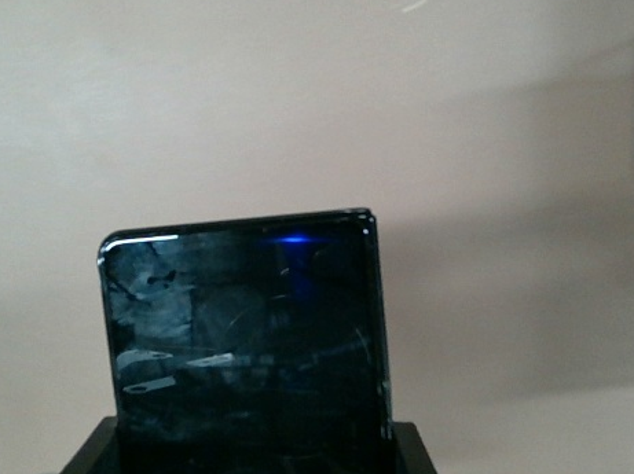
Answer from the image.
Query: Does point [231, 226] appear closer to the camera than point [477, 335] in this picture?
1. Yes 2. No
Result: 1. Yes
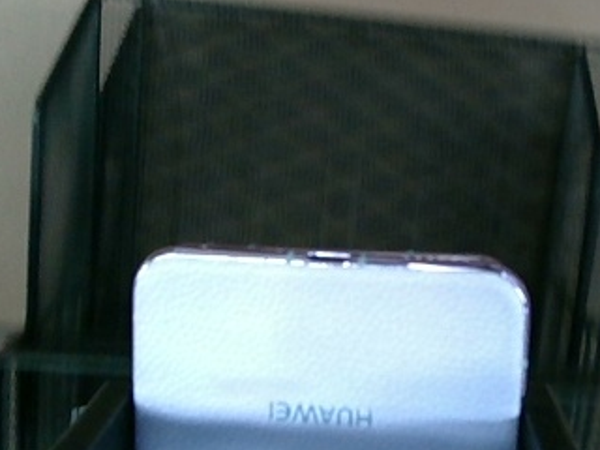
Query: Does point [250, 83] appear closer to the camera than point [278, 310] in this picture?
1. Yes 2. No
Result: 2. No
